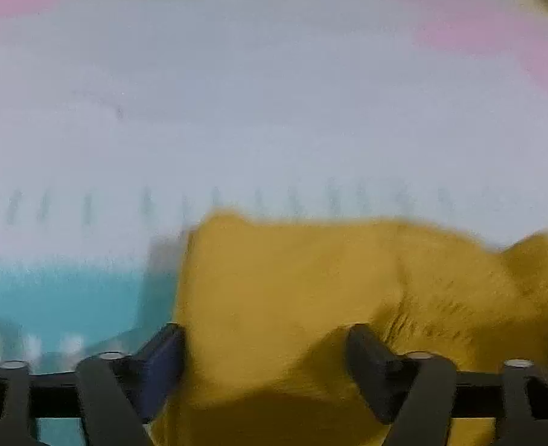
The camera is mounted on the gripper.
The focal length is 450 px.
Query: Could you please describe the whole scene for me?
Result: A mustard-yellow piece of fabric lies on a pale surface that has a teal area and some pink patches. Dark gripper parts can be seen along the bottom edge. The picture is rather blurry.
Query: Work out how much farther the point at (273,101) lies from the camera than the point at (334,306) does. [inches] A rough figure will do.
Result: Looks like 5 inches.
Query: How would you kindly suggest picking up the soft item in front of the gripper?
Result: Please pinch a fold of the fabric gently and lift it slowly.
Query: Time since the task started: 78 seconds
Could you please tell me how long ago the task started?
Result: 78 seconds ago.
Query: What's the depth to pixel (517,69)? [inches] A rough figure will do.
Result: Roughly 15 inches from the viewpoint.
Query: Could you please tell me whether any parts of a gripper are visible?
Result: Yes, they are.
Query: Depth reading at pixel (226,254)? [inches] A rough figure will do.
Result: It's roughly 6 inches from the lens.
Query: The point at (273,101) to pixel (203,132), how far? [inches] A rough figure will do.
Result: I get 2 inches.
